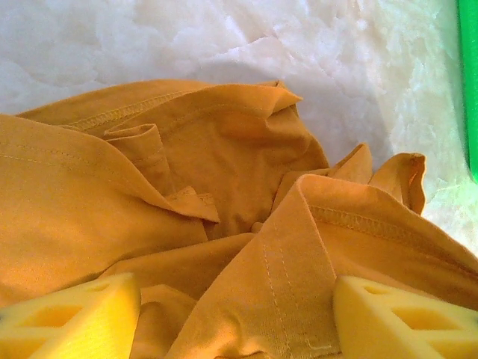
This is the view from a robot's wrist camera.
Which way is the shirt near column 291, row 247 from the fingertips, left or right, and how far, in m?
Right: 0.020 meters.

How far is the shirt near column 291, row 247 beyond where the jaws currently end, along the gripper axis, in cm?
About 1.5 centimeters.

